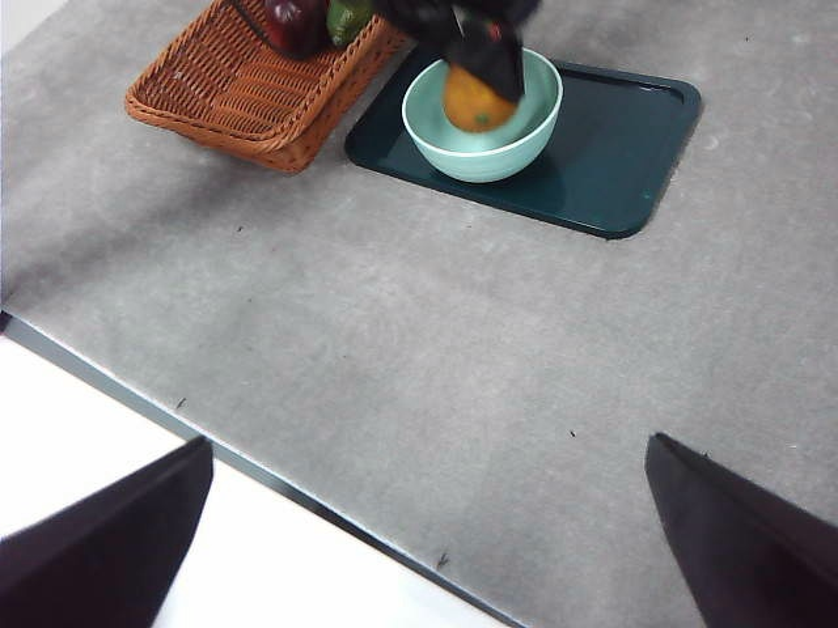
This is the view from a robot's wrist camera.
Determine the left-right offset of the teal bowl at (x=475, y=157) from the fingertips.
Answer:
0.033 m right.
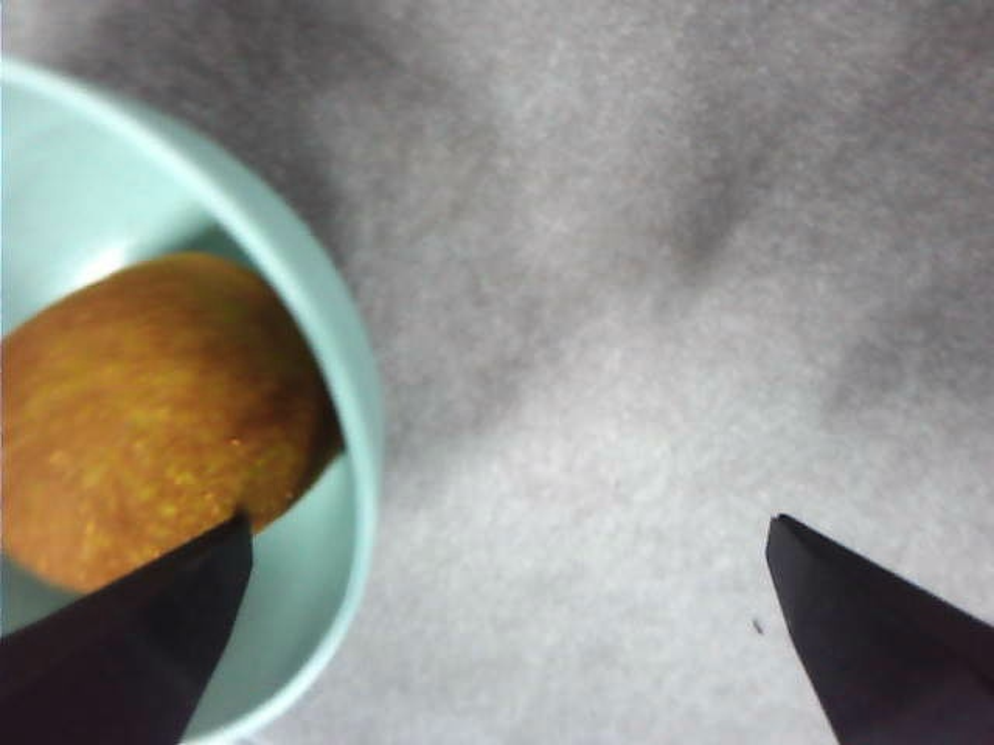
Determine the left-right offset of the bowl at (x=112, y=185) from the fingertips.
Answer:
0.081 m left.
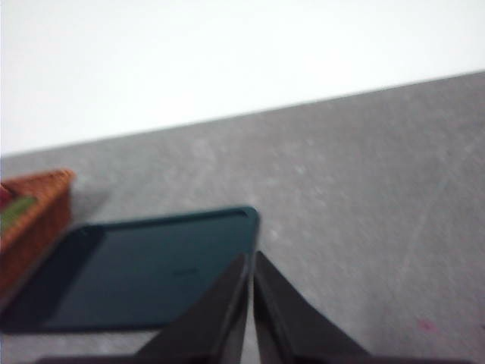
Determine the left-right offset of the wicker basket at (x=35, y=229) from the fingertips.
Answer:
0.263 m left.
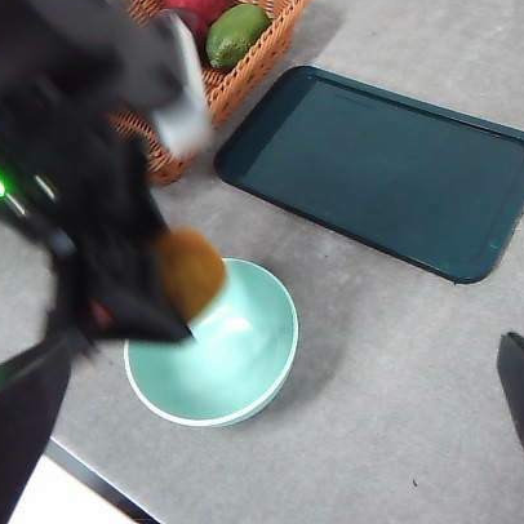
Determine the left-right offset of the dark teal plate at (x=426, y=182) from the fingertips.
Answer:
0.124 m right.
